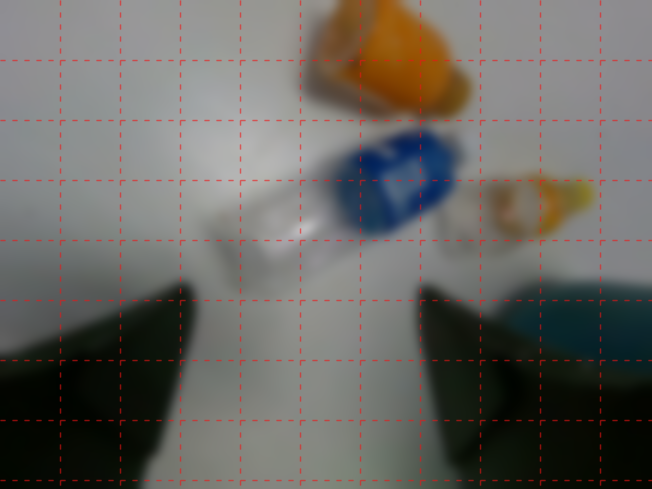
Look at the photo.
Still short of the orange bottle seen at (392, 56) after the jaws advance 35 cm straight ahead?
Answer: nope
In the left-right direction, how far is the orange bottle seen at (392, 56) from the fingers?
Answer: right 5.2 cm
